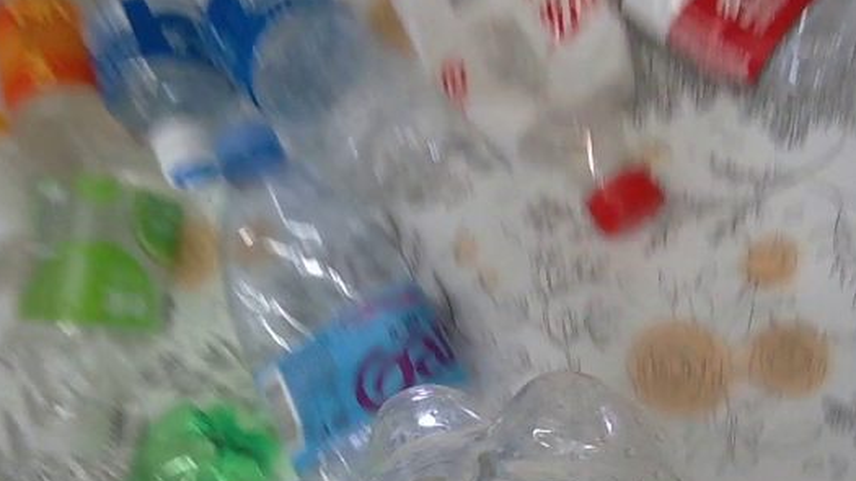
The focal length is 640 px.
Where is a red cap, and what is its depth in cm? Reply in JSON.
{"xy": [630, 196], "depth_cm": 24.9}
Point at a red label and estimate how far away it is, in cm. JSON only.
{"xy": [734, 23], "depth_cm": 23.1}
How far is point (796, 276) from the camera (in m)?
0.248
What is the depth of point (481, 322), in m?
0.289
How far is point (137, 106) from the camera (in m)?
0.320
